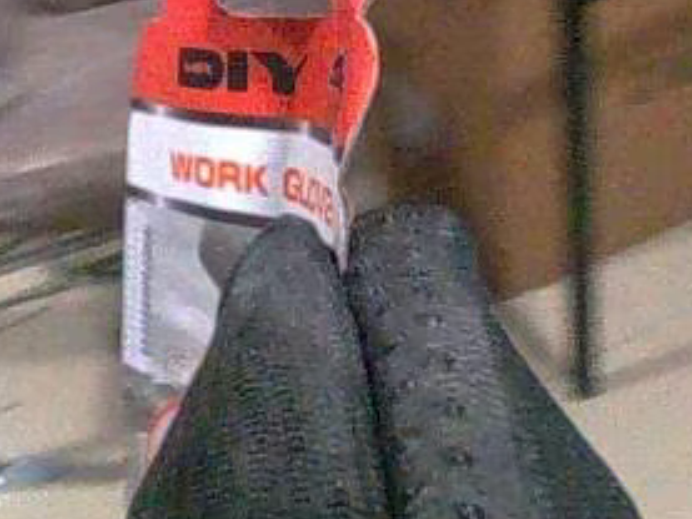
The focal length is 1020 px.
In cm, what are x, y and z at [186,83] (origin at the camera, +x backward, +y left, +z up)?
(-11.7, 1.9, 2.1)

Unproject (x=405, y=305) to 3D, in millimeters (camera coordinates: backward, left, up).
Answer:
(-78, -4, -3)

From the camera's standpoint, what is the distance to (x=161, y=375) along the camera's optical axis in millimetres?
124

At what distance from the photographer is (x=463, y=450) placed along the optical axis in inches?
2.51

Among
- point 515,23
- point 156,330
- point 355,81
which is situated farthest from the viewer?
point 515,23

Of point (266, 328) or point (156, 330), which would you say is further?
point (156, 330)

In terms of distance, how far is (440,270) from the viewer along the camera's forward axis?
86 millimetres

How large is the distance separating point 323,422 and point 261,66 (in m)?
0.056

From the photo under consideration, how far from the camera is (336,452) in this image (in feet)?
0.208

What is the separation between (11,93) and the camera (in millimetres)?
943

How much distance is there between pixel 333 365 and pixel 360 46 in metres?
0.038

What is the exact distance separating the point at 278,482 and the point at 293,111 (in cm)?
5.5

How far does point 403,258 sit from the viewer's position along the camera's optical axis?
0.291 feet

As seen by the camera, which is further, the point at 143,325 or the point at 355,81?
the point at 143,325

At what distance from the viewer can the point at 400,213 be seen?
0.103 meters

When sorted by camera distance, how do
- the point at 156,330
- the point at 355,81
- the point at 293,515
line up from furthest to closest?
the point at 156,330, the point at 355,81, the point at 293,515

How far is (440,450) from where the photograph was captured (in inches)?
2.52

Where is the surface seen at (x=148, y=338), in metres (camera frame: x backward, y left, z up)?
(-0.125, 0.024, -0.010)

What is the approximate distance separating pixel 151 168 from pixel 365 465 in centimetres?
6.7

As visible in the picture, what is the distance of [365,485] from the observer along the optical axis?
6.2 cm
